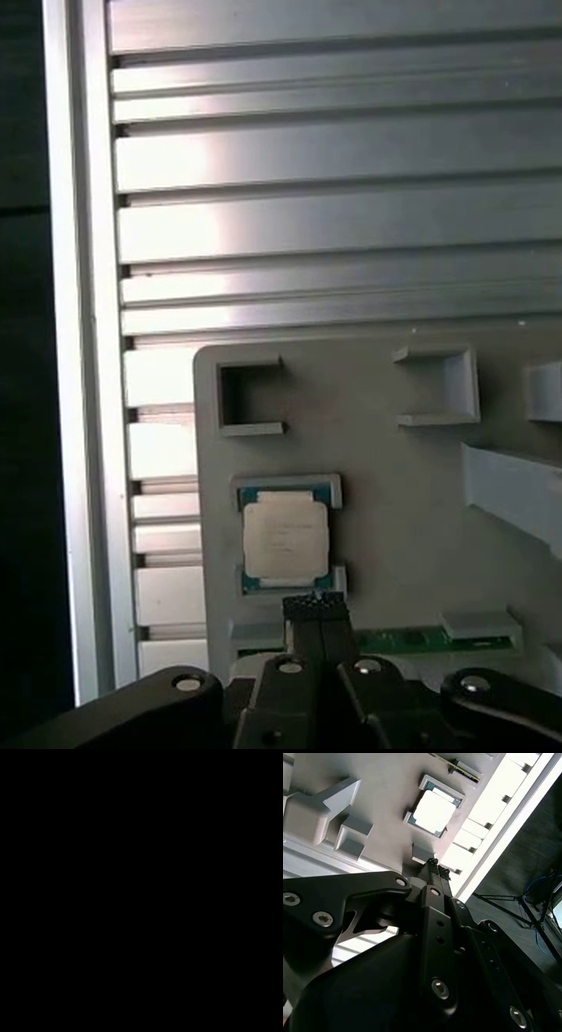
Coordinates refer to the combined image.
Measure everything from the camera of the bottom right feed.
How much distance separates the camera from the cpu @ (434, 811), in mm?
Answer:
Roughly 284 mm.
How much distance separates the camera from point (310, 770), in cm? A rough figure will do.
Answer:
Close to 27 cm.
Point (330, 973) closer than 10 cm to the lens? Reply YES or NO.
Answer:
YES
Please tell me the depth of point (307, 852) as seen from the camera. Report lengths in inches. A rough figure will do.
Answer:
I'd say 13 in.
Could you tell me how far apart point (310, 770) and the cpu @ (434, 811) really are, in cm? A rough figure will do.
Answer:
Straight line: 16 cm.
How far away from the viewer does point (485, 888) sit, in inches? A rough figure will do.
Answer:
It's 54 in away.
